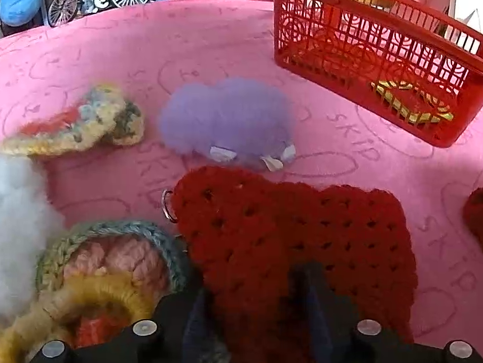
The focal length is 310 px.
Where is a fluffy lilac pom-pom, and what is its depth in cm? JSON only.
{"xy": [228, 124], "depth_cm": 15.4}
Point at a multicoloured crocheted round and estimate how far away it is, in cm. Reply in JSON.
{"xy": [107, 304], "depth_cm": 9.4}
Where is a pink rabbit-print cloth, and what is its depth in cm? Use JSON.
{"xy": [107, 61], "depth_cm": 25.4}
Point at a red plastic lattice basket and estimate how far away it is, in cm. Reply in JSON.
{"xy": [385, 51], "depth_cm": 19.3}
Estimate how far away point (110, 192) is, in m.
0.152
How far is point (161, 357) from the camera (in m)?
0.068
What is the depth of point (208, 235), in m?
0.097
